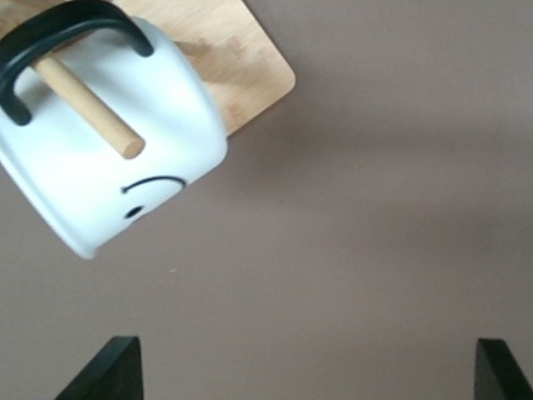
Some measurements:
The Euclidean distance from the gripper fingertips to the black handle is 0.155 m.
